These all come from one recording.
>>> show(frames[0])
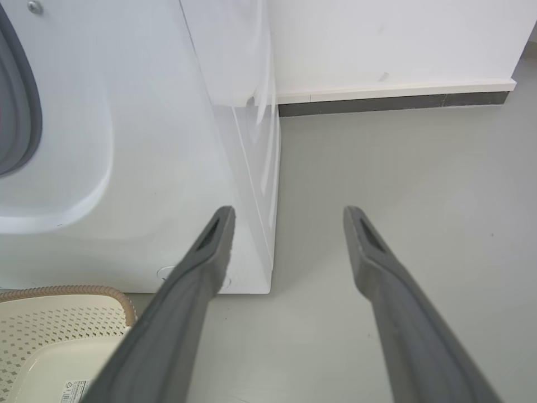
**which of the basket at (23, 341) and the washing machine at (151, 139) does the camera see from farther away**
The basket.

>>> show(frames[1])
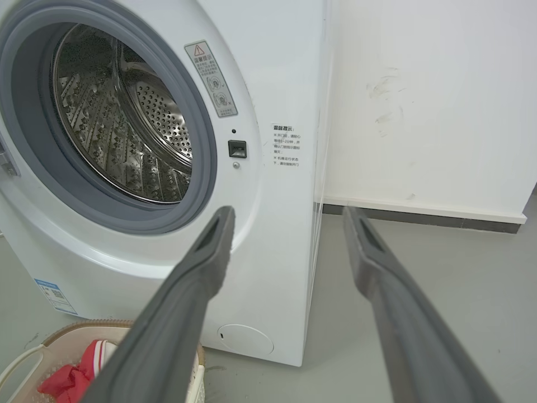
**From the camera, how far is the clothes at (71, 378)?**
19.4 in.

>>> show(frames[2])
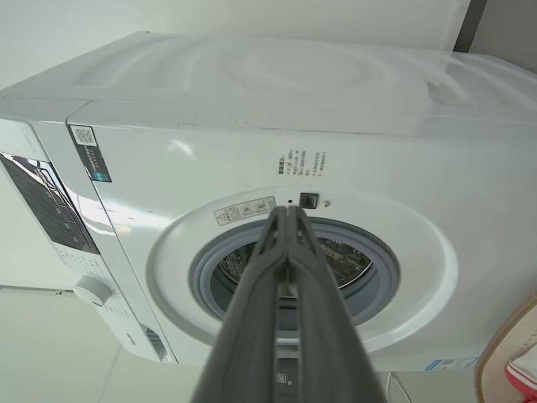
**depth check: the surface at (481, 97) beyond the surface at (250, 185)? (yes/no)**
Yes.

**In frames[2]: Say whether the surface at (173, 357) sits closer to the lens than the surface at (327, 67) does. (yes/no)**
No.

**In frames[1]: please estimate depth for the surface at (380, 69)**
29.7 in.

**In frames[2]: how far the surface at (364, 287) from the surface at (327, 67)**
16.4 in.

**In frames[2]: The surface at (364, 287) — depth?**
21.2 in.

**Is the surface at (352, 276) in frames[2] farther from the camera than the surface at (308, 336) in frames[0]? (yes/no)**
Yes.

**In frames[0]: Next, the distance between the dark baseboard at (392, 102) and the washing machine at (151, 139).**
30.8 in.

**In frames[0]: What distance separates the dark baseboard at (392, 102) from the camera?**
31.7 in.

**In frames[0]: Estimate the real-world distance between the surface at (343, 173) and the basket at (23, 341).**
27.8 in.

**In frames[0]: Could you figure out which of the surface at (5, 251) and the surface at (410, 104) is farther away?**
The surface at (410, 104).

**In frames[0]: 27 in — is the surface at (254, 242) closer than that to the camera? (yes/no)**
Yes.

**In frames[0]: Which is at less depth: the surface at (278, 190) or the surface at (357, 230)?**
The surface at (357, 230).

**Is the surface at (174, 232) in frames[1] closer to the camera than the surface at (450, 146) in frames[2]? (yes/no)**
No.

